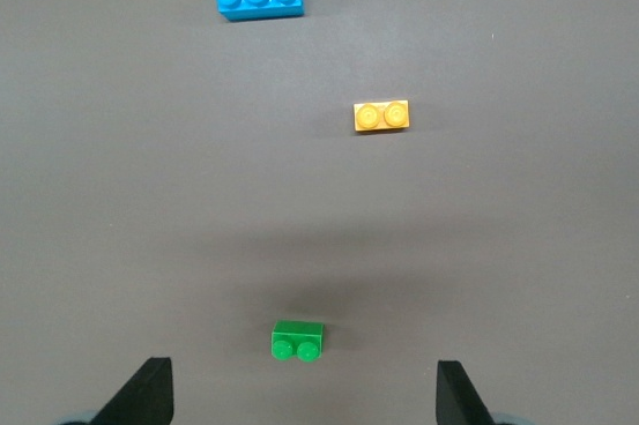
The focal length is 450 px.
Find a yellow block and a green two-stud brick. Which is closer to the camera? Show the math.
Yellow block: at (389, 114), depth ≈ 51.5 cm
Green two-stud brick: at (297, 338), depth ≈ 57.1 cm
Compare the depths: 51.5 < 57.1
Closer to the camera: yellow block
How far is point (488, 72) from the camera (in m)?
0.54
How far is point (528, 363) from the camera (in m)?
0.60
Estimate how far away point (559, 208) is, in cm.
56.8
